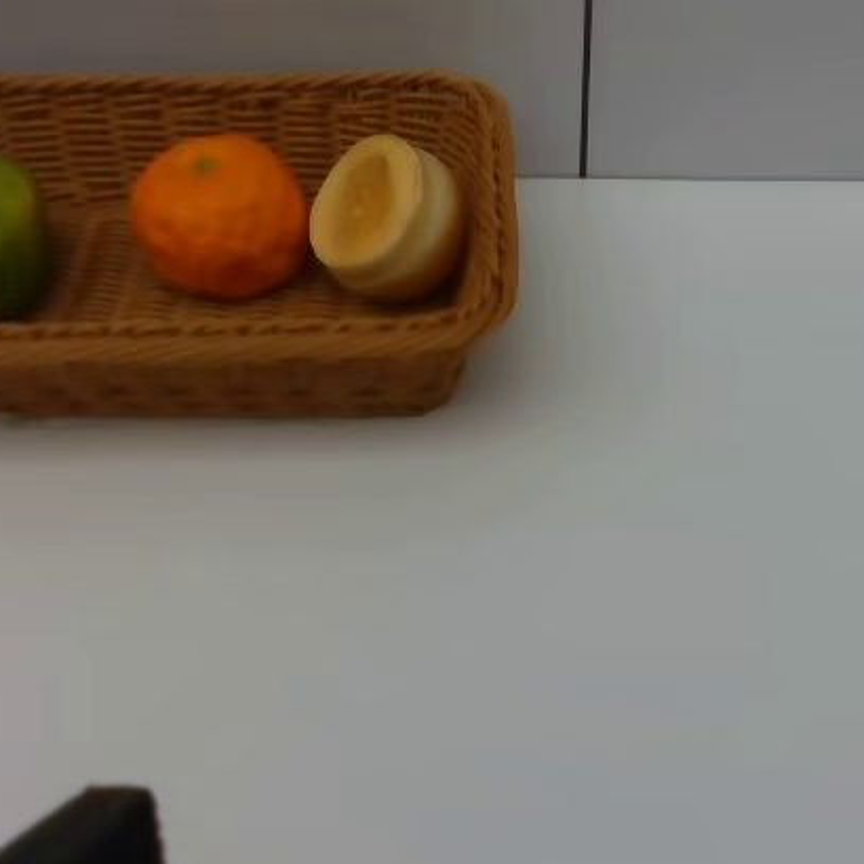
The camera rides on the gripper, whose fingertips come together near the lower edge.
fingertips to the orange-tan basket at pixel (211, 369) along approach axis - 39 cm
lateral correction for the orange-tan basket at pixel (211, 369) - left: 16 cm
